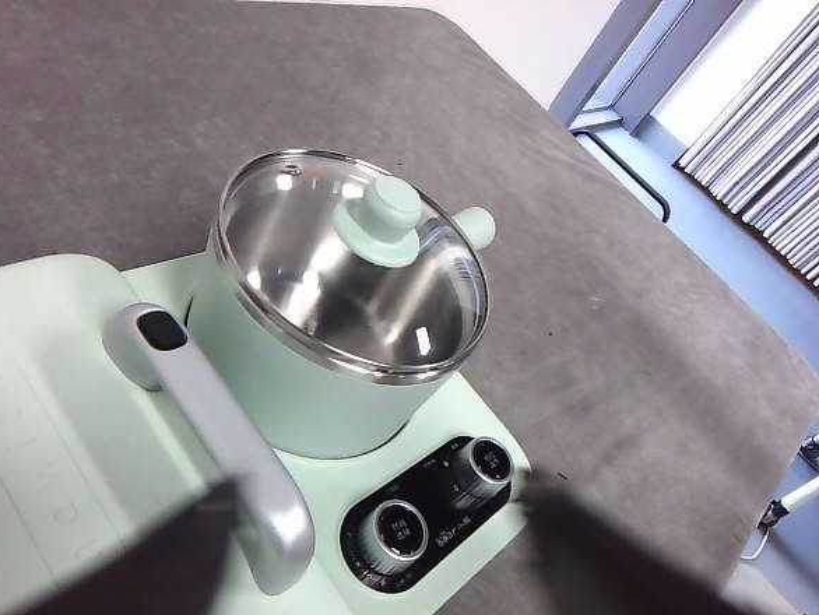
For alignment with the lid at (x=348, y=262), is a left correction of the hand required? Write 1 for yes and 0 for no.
1
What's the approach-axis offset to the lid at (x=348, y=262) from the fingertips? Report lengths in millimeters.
208 millimeters.
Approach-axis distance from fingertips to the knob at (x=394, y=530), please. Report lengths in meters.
0.168 meters.
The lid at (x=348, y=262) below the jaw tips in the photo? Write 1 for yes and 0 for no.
0.
